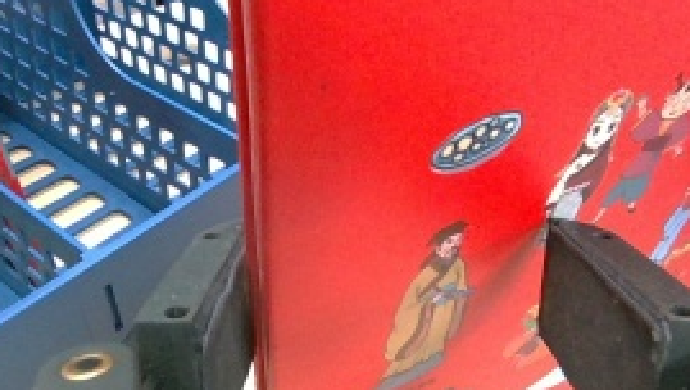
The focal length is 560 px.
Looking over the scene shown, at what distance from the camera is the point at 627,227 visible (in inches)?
4.85

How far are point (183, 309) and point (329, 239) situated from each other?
21mm

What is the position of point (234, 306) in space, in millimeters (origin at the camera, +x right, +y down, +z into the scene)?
(-16, 16, 79)

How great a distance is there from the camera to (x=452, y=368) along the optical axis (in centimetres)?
12.0

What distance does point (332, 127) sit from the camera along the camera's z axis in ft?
0.21

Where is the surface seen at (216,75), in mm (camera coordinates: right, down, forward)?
(-83, -77, 362)

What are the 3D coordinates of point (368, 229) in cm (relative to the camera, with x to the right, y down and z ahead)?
(0.3, 0.5, 7.6)

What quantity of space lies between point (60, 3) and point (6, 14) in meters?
0.06

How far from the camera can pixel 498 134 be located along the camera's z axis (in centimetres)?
7.7

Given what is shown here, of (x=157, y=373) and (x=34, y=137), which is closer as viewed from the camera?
(x=157, y=373)

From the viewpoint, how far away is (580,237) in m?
0.09

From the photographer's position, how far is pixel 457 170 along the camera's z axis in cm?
7.7

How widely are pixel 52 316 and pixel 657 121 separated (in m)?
0.17

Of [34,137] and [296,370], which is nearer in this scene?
[296,370]

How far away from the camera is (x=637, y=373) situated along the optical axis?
7.0cm

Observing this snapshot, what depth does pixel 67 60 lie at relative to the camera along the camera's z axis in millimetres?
295

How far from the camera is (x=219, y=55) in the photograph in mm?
347

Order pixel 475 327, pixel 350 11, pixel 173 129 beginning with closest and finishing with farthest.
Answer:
pixel 350 11
pixel 475 327
pixel 173 129

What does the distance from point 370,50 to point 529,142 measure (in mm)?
33

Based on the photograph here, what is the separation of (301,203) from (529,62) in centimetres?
3.4

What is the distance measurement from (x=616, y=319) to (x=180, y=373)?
58 mm

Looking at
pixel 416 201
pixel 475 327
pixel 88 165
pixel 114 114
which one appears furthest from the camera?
pixel 88 165

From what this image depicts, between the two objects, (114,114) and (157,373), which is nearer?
(157,373)
